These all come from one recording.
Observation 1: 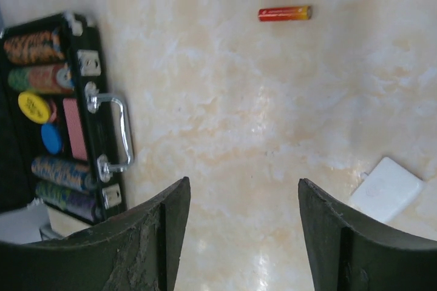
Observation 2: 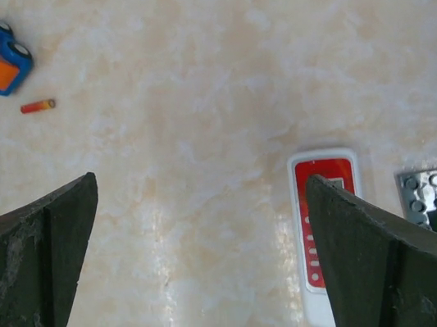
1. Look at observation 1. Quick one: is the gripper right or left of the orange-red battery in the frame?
left
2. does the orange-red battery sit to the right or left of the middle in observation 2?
left
